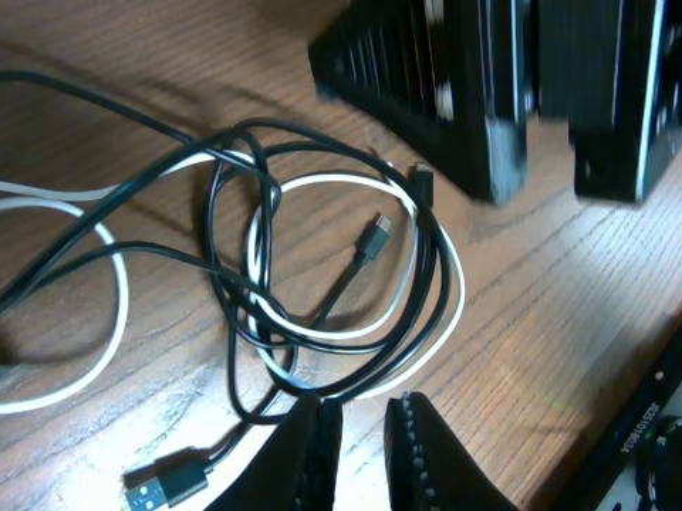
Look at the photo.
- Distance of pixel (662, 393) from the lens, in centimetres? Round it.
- 31 centimetres or so.
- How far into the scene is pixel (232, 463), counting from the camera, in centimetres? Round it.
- Pixel (232, 463) sits about 21 centimetres away.
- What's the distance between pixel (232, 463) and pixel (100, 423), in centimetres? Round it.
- Just about 6 centimetres.
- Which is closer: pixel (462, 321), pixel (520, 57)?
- It looks like pixel (520, 57) is nearer.
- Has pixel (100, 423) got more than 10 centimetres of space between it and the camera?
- yes
